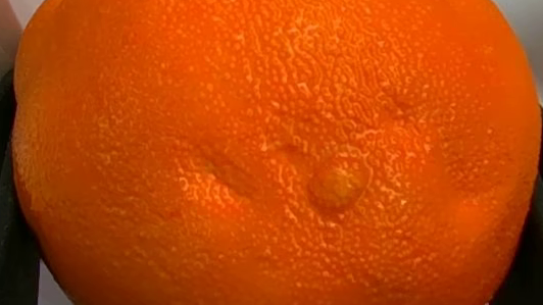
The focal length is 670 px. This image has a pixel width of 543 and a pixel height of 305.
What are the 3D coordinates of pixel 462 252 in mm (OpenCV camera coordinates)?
(22, 12, 83)

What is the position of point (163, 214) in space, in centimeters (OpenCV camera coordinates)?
(-1.3, 0.7, 7.6)

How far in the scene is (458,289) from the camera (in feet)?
0.275

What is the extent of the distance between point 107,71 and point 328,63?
0.085ft

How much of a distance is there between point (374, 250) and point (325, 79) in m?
0.020

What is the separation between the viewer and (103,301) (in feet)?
0.266

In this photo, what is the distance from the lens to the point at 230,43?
0.250 feet

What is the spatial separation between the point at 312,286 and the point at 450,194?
20 millimetres

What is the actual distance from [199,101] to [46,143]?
0.022m

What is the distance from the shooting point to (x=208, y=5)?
7.7 cm

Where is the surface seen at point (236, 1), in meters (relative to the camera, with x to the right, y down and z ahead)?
(-0.004, -0.018, 0.078)

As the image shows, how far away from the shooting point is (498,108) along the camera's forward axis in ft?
0.283

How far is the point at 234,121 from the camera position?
7.5 centimetres

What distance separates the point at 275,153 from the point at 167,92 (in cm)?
1.4

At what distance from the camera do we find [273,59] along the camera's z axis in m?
0.076

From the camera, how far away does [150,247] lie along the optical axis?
0.076m

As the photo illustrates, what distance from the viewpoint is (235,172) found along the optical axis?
76 millimetres
